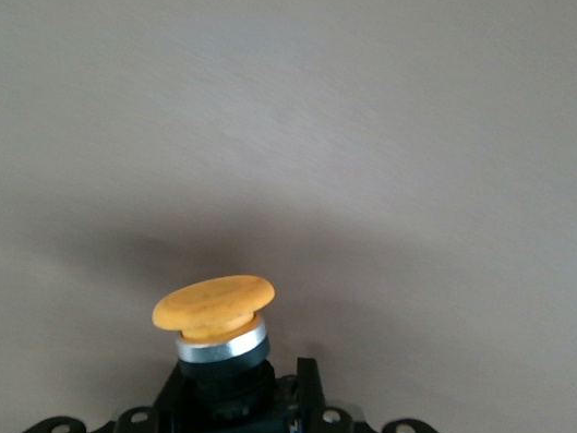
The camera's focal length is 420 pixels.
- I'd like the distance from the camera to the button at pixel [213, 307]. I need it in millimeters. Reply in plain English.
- The camera is 126 millimetres from the button at pixel [213, 307].
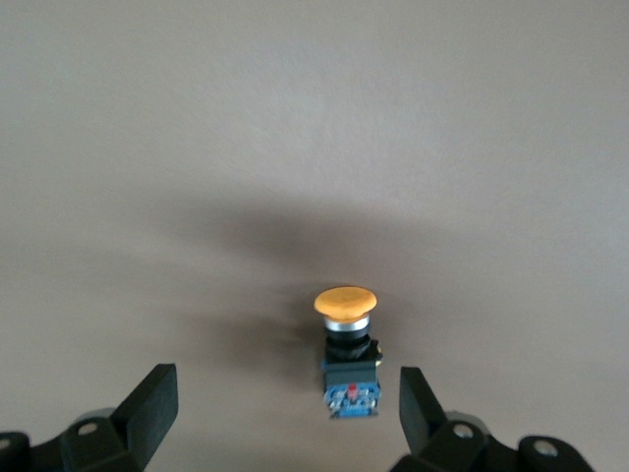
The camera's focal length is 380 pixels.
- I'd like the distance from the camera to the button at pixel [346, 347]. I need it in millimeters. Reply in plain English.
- The camera is 239 millimetres from the button at pixel [346, 347].
